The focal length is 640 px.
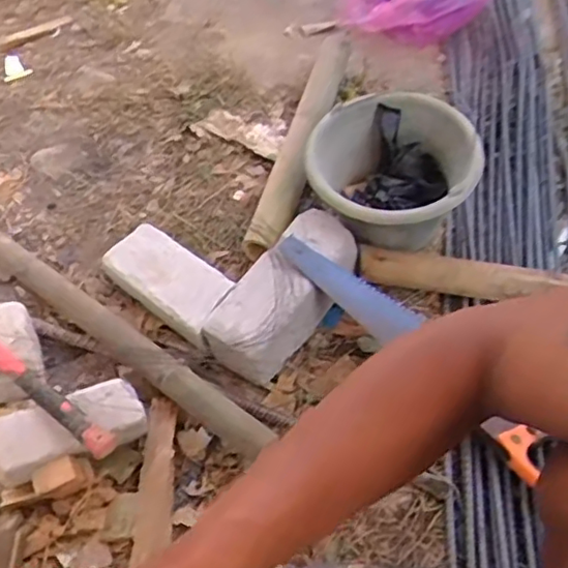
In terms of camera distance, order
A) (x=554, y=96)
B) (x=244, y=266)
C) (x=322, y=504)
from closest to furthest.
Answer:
(x=322, y=504)
(x=244, y=266)
(x=554, y=96)

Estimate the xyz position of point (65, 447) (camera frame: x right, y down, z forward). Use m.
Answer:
(-0.264, 0.198, 0.771)

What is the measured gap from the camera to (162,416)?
862mm

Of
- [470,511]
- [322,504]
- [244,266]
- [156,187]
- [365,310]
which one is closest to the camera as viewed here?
[322,504]

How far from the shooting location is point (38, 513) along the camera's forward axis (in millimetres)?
806

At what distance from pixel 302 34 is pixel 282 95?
25.0cm

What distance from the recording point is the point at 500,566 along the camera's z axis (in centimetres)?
78.1

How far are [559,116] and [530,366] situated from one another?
3.619 ft

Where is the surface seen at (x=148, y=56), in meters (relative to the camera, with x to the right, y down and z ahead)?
(-0.294, -0.494, 1.386)

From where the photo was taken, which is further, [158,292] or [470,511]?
[158,292]

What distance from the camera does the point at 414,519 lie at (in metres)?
0.81

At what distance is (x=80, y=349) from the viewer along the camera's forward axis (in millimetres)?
952

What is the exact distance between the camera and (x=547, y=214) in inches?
44.63

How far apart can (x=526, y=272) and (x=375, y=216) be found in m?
0.25

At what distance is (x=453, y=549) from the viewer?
78.8 cm

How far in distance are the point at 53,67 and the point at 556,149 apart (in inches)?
41.06

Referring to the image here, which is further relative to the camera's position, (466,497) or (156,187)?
(156,187)

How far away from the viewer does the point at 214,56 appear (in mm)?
1361

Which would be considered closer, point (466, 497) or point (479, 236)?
point (466, 497)

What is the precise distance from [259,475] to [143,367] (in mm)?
534

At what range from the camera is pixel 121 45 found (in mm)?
1408

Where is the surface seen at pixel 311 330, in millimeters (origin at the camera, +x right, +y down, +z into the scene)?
(42, 70, 954)

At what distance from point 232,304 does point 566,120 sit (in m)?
0.84
